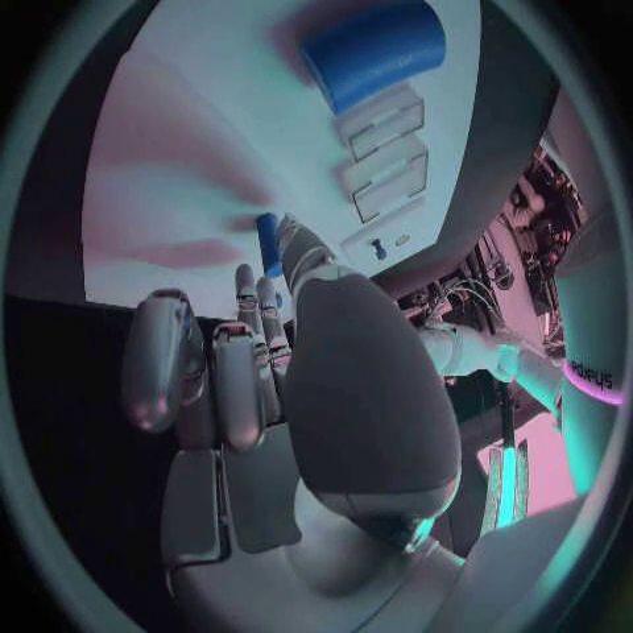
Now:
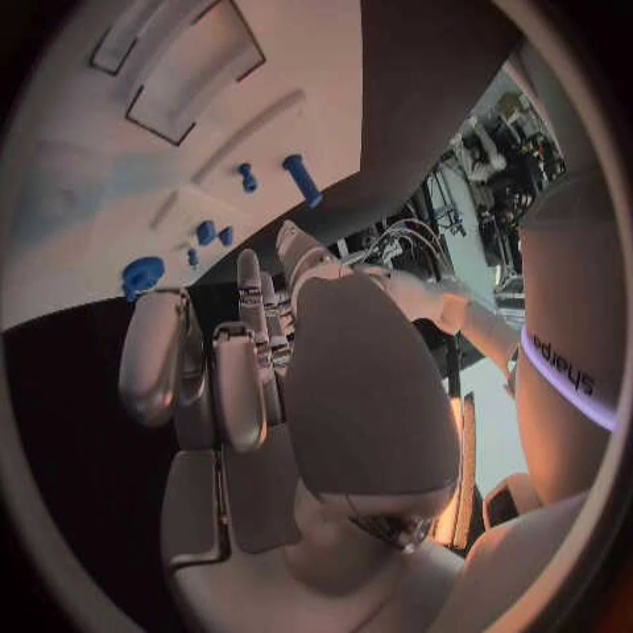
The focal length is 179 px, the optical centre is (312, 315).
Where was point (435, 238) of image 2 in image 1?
[489, 292]
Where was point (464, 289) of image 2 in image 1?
[517, 339]
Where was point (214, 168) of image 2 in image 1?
[360, 237]
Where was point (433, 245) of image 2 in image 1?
[487, 300]
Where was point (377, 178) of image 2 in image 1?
[445, 246]
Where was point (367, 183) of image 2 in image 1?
[437, 251]
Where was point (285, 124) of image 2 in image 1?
[408, 216]
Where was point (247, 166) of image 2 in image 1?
[378, 240]
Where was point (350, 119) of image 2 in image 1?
[440, 210]
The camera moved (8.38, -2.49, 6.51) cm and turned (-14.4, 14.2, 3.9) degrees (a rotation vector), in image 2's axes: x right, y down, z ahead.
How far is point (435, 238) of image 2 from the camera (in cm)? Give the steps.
Same point in image 1: (489, 292)
Lens distortion: too large to triangulate
Depth by eye ≈ 51.6 cm
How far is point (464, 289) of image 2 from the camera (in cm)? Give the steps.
Same point in image 1: (517, 339)
Lens distortion: too large to triangulate
Depth by eye ≈ 40.6 cm
